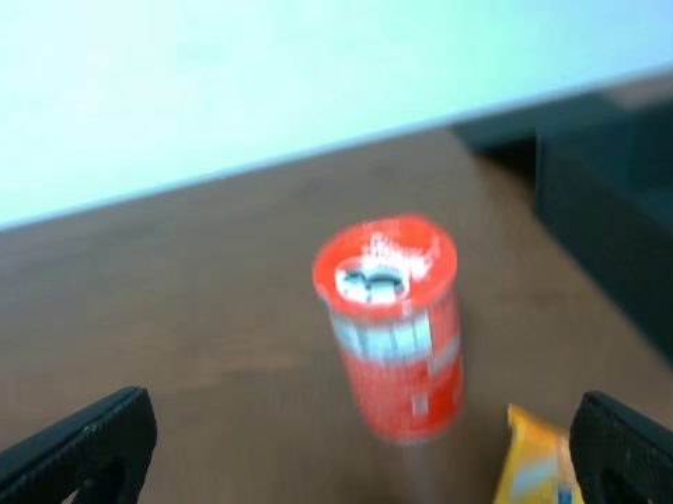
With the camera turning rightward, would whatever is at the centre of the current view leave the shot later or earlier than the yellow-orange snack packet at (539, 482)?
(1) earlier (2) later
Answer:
(1)
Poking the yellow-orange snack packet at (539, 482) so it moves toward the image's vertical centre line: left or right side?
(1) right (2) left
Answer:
(1)
